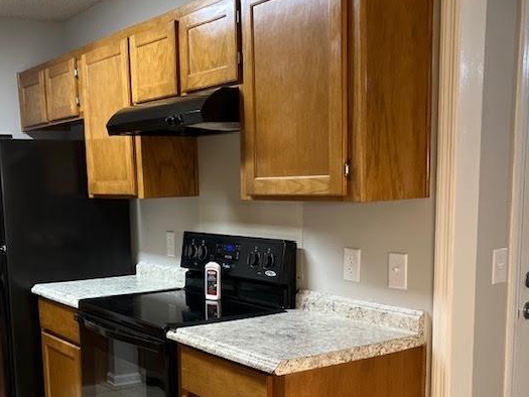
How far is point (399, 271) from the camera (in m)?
2.334
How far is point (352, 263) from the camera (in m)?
2.504
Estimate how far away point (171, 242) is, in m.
3.578
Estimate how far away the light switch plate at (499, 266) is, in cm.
236.9
